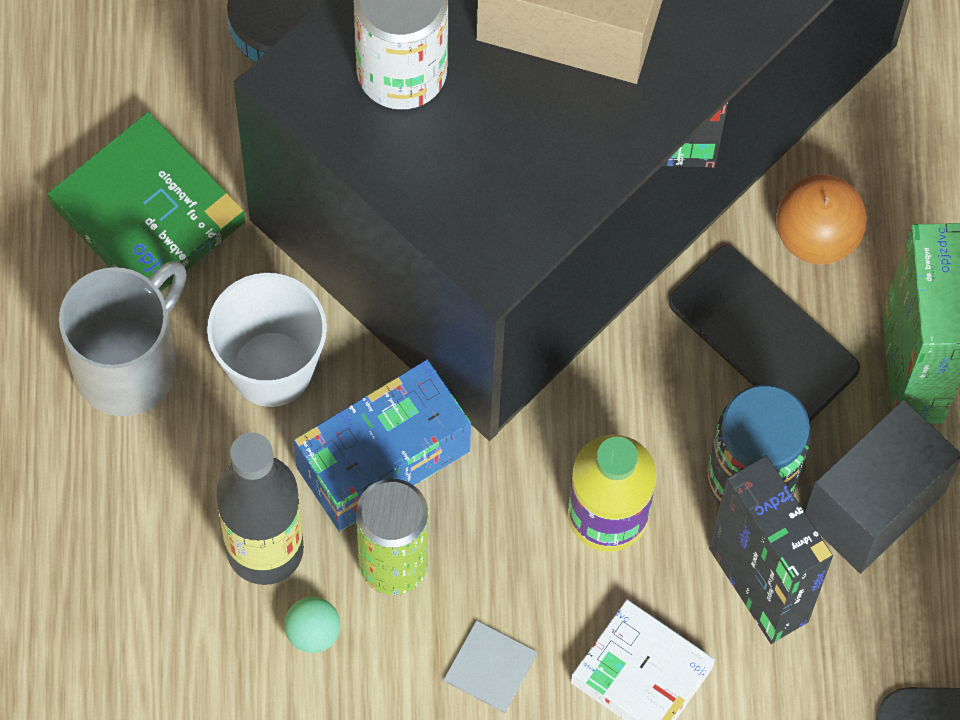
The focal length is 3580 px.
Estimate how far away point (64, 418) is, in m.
2.80
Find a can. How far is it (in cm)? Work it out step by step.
Location: (401, 50)
Endpoints: (356, 55), (446, 55)
Apparent size = 446 − 356 = 90 px
Real size ≈ 6.4 cm
Depth = focal length × real size / apparent size = 3580 × 6.4 / 90 = 254.6 cm
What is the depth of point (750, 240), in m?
2.86
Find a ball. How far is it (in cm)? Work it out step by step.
Location: (312, 625)
Endpoints: (284, 625), (339, 625)
Apparent size = 339 − 284 = 55 px
Real size ≈ 4.2 cm
Depth = focal length × real size / apparent size = 3580 × 4.2 / 55 = 273.4 cm
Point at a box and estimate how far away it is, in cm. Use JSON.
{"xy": [882, 486], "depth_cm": 268.8}
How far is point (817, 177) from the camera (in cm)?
281.6
